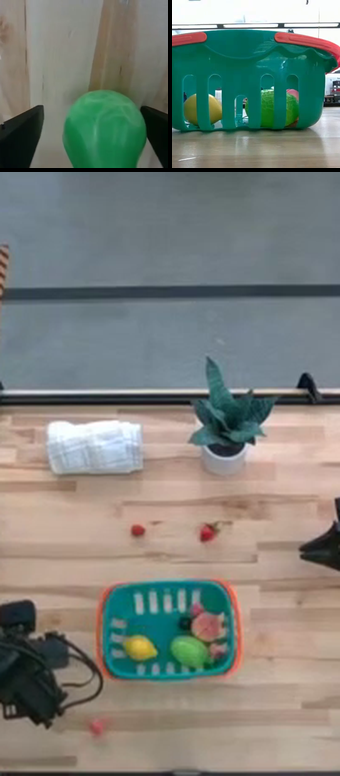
Prompt: how far r the fingers from the round green toy vegetable at [105, 130]
I need it in centimeters. Reply in plain English.
Response: The Euclidean distance from the gripper fingertips to the round green toy vegetable at [105, 130] is 2.5cm.

